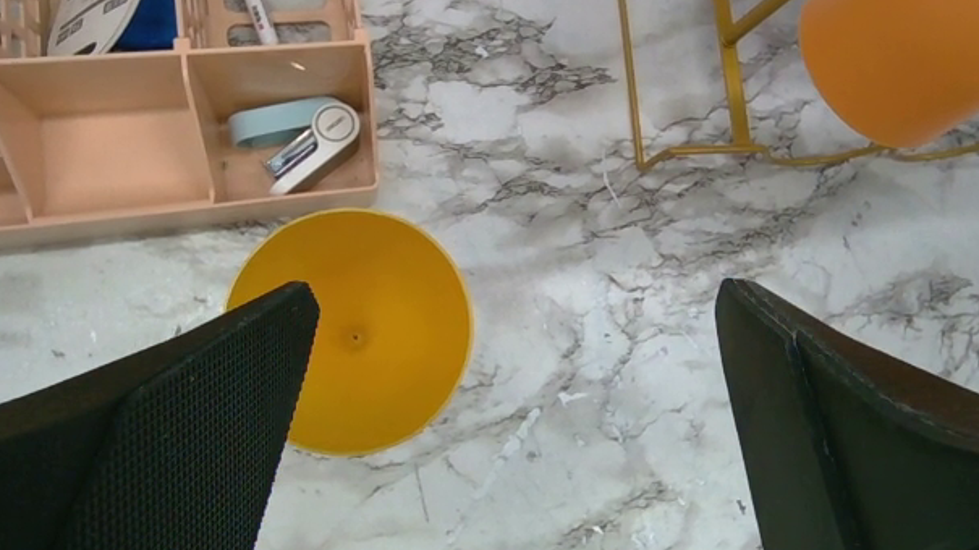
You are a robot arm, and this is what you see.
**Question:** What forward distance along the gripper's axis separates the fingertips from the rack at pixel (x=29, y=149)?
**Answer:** The rack at pixel (x=29, y=149): 0.156 m.

